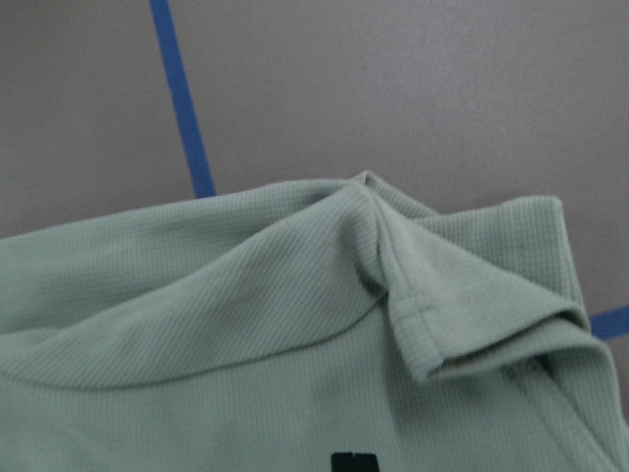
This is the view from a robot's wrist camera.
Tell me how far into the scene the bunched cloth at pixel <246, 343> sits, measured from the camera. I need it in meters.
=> 0.189
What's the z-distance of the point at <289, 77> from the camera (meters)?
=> 0.222
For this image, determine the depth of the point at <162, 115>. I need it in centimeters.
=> 23.1
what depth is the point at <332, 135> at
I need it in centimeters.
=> 21.2
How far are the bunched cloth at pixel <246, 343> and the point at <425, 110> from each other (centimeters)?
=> 12.9
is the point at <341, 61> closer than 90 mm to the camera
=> No
